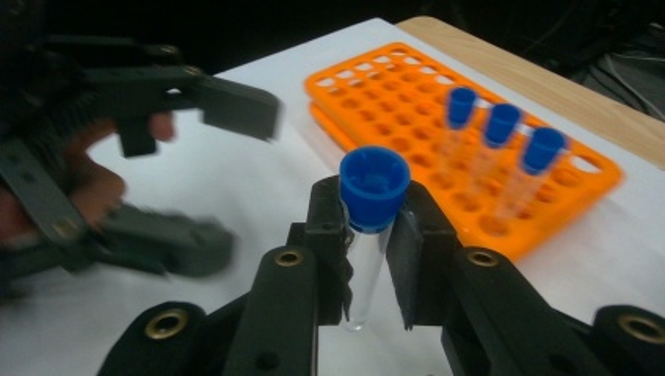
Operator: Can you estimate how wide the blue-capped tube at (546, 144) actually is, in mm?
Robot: 15 millimeters
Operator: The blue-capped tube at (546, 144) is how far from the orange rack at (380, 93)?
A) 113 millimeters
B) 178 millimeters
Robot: B
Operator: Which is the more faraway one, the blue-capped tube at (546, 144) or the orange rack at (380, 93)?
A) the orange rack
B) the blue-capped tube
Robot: A
